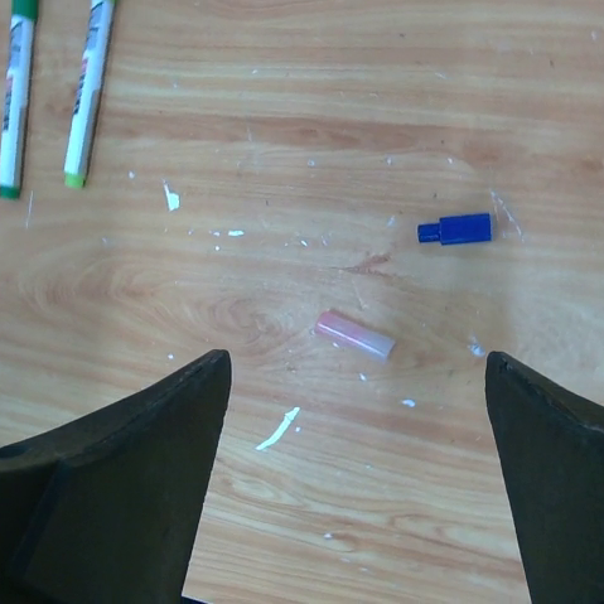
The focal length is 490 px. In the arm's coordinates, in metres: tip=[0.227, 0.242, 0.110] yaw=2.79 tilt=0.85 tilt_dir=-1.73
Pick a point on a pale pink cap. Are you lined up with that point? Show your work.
Pale pink cap: pixel (341, 329)
Where the gripper would land if it went straight down: (389, 330)
Error right in the image ≈ -0.024 m
Error up in the image ≈ 0.000 m
Image right, in the arm's axes = (cos(yaw), sin(yaw)) = (cos(2.79), sin(2.79)) = (-0.939, 0.344)
Image up, in the arm's axes = (-sin(yaw), cos(yaw)) = (-0.344, -0.939)
Move = error right × image right + error up × image up = -0.024 × (-0.939, 0.344) + 0.000 × (-0.344, -0.939) = (0.023, -0.008) m
Goal = tip + move = (0.227, 0.242) + (0.023, -0.008) = (0.250, 0.234) m
Distance to move = √(0.023² + (-0.008)²) = 0.024 m
Lined up (within 0.02 m)? 0.024 ≥ 0.02, so no
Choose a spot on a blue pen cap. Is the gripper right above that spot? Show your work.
Blue pen cap: pixel (458, 228)
Where the gripper would land if it went straight down: (389, 330)
Error right in the image ≈ 0.033 m
Error up in the image ≈ 0.048 m
Image right, in the arm's axes = (cos(yaw), sin(yaw)) = (cos(2.79), sin(2.79)) = (-0.939, 0.344)
Image up, in the arm's axes = (-sin(yaw), cos(yaw)) = (-0.344, -0.939)
Move = error right × image right + error up × image up = 0.033 × (-0.939, 0.344) + 0.048 × (-0.344, -0.939) = (-0.047, -0.034) m
Goal = tip + move = (0.227, 0.242) + (-0.047, -0.034) = (0.180, 0.208) m
Distance to move = √((-0.047)² + (-0.034)²) = 0.058 m
Lined up (within 0.02 m)? 0.058 ≥ 0.02, so no
